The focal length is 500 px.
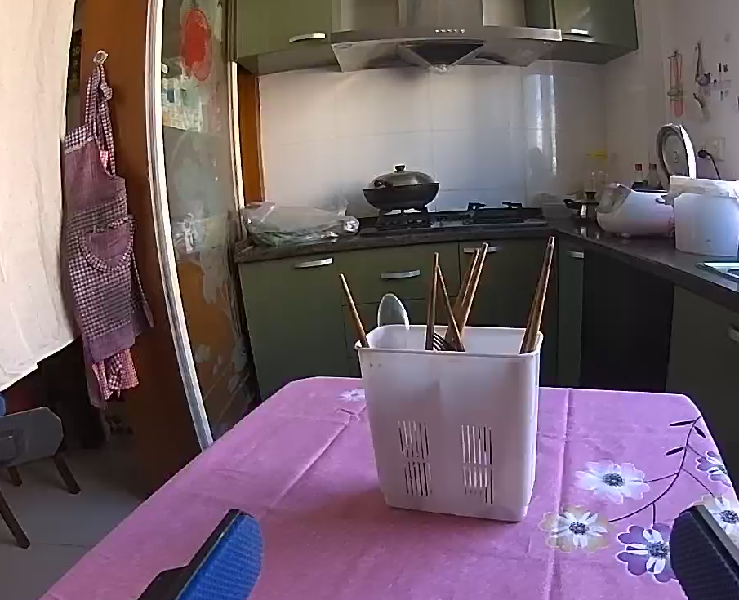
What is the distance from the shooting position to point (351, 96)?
2326mm

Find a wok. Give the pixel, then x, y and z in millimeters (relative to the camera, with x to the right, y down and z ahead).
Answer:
(402,189), at (123, -454, 2038)

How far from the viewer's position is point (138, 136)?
132.2cm

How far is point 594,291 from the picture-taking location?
154.9cm

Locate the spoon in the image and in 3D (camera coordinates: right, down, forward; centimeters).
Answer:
(393, 312), at (2.2, 1.1, 44.8)

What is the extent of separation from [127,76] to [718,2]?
200.6cm

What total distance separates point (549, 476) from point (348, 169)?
213.7cm

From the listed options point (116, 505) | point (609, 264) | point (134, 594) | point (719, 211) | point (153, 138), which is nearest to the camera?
point (134, 594)

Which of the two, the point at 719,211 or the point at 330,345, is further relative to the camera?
the point at 330,345

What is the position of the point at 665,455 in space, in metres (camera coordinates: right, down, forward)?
(0.307, 0.157, 0.440)

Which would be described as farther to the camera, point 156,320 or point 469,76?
point 469,76

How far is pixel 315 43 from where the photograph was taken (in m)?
1.907

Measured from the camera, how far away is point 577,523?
1.210 feet

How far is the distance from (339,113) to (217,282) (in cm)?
106.9

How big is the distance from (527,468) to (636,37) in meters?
2.247

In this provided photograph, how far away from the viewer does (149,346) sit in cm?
147.7

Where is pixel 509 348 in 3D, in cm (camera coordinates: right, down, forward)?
(11.5, 3.9, 40.1)

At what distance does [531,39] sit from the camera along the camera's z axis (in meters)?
1.789

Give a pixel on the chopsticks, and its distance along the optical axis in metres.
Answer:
(470, 292), 0.410 metres

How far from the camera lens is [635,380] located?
1.260 metres
